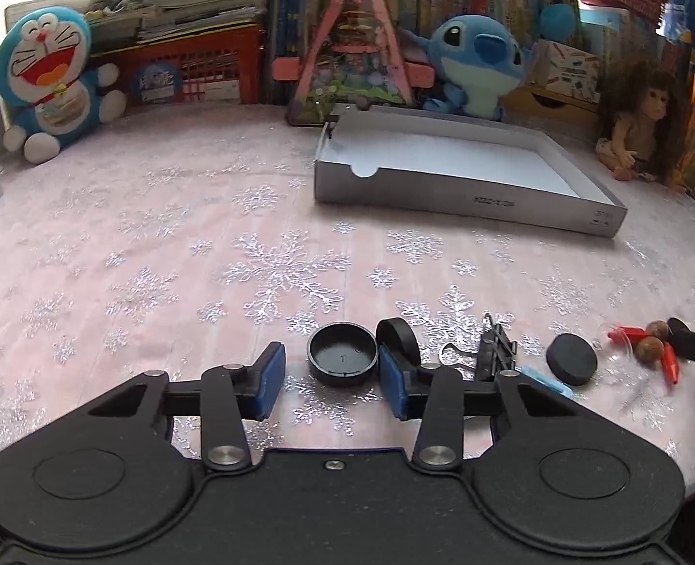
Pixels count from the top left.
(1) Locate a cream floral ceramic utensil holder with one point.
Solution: not in this picture
